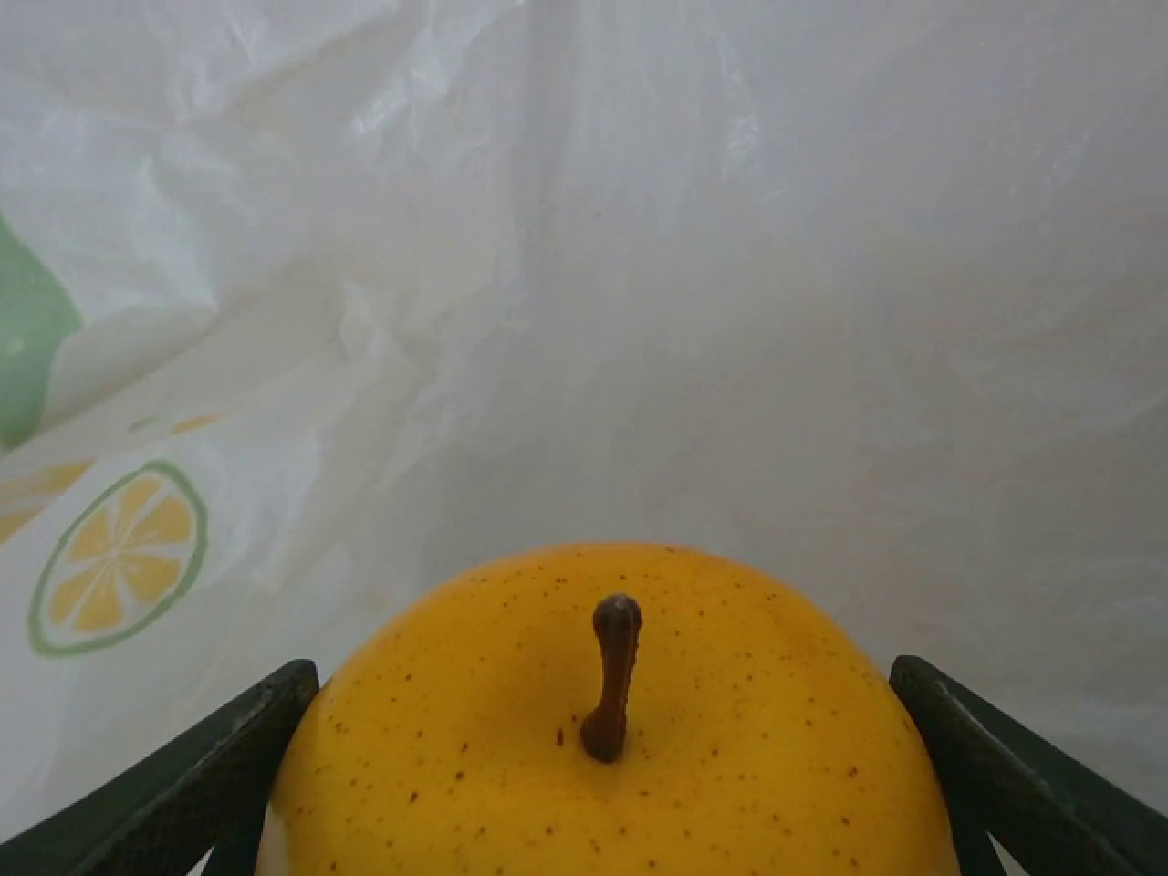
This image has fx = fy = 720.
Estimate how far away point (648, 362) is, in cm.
23.9
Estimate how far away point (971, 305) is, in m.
0.16
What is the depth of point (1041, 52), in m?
0.16
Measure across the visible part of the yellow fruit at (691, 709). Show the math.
Actual span ≈ 6.5 cm
Endpoints: (309, 709), (902, 709)
Span in pixels = 902 − 309 = 593 px
